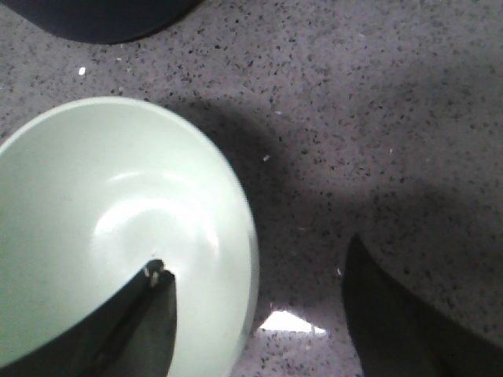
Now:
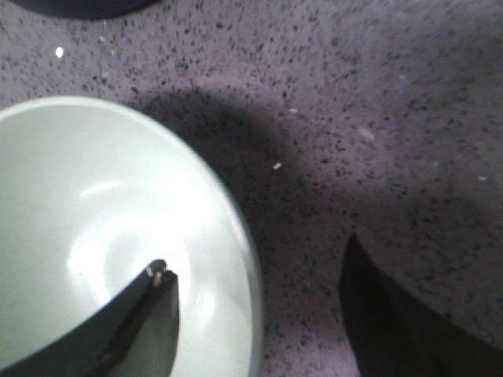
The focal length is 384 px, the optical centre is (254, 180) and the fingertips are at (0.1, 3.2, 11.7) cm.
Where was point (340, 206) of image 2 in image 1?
[318, 188]
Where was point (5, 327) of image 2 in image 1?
[35, 302]
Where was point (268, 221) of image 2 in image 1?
[259, 203]
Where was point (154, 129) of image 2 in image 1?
[178, 121]
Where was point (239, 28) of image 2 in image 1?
[233, 48]
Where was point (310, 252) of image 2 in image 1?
[294, 227]
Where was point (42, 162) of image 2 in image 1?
[74, 155]
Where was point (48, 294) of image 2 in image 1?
[72, 273]
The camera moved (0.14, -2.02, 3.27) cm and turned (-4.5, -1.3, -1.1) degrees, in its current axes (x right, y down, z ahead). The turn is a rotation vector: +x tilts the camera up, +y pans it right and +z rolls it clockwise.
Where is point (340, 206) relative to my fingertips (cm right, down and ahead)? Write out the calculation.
In image 1: (318, 188)
Lens distortion: small
Corrected for the turn = (318, 188) rotated by (4.5, 1.3, 1.1) degrees = (327, 159)
Disparity in y = 159 - 206 = -47 px
Pixels from centre = 159 - 180 = -21 px
Depth = (focal length × move down - pixels from centre × move ahead) / disparity = (384 × (-2.02) - (-21) × 3.27) / (-47) = (-775.68 - (-68.67)) / (-47) = -707.01 / (-47) = 15.0 cm
Right of the camera = (x - centre x) × depth / focal length = (340 - 254) × 15.0 / 384 = 3.4 cm
Down from the camera = (y - centre y) × depth / focal length = (206 - 180) × 15.0 / 384 = 1.0 cm
Offset = (right, down, depth) - fingertips = (3.4, 1.0, 15.0) - (0.1, 3.2, 11.7) = (3.3, -2.2, 3.3) cm
Between the fingers? no
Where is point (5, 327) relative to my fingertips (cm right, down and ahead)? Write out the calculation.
In image 1: (35, 302)
Lens distortion: small
Corrected for the turn = (35, 302) rotated by (4.5, 1.3, 1.1) degrees = (49, 264)
Disparity in y = 264 - 327 = -63 px
Pixels from centre = 264 - 180 = 84 px
Depth = (focal length × move down - pixels from centre × move ahead) / disparity = (384 × (-2.02) - 84 × 3.27) / (-63) = (-775.68 - 274.68) / (-63) = -1050.36 / (-63) = 16.7 cm
Right of the camera = (x - centre x) × depth / focal length = (5 - 254) × 16.7 / 384 = -10.8 cm
Down from the camera = (y - centre y) × depth / focal length = (327 - 180) × 16.7 / 384 = 6.4 cm
Offset = (right, down, depth) - fingertips = (-10.8, 6.4, 16.7) - (0.1, 3.2, 11.7) = (-10.9, 3.2, 5.0) cm
Between the fingers? no
